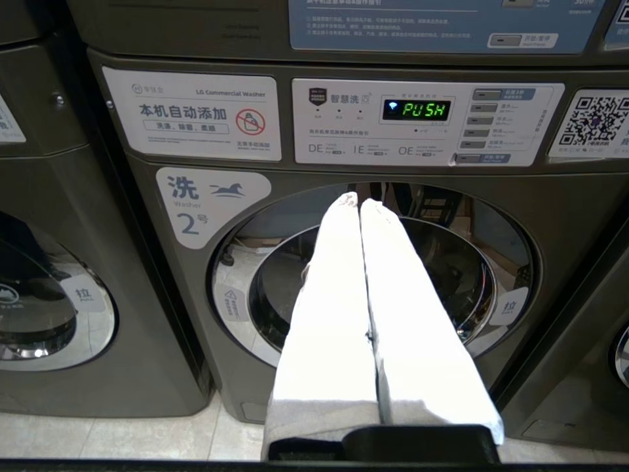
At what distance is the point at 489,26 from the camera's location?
39.0cm

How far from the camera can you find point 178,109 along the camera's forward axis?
1.550 ft

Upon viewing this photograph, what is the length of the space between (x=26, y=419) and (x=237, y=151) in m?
1.123

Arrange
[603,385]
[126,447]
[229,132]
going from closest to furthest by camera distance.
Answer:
[229,132] < [603,385] < [126,447]

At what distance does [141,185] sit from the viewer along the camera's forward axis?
0.584 metres

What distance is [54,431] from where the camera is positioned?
113.9cm

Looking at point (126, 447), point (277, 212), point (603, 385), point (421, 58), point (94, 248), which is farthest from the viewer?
point (126, 447)

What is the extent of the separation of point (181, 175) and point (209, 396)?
0.852 metres

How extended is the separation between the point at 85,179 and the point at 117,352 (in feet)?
1.484

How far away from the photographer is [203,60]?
432mm

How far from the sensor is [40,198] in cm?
59.0

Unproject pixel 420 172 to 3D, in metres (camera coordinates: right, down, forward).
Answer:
(0.126, -0.076, 0.513)

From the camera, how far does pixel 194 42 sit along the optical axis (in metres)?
0.416

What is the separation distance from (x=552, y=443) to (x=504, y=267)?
727 mm

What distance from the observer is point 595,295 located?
70.2cm

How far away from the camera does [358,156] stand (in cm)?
49.8

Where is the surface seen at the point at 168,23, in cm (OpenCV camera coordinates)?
(-13.6, -19.7, 40.5)

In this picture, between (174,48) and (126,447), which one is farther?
(126,447)

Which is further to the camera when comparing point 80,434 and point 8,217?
point 80,434

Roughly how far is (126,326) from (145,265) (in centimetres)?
16.6

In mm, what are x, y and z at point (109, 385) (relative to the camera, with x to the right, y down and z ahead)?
(-476, 348, 1002)

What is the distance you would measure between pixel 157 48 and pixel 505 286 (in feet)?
1.924
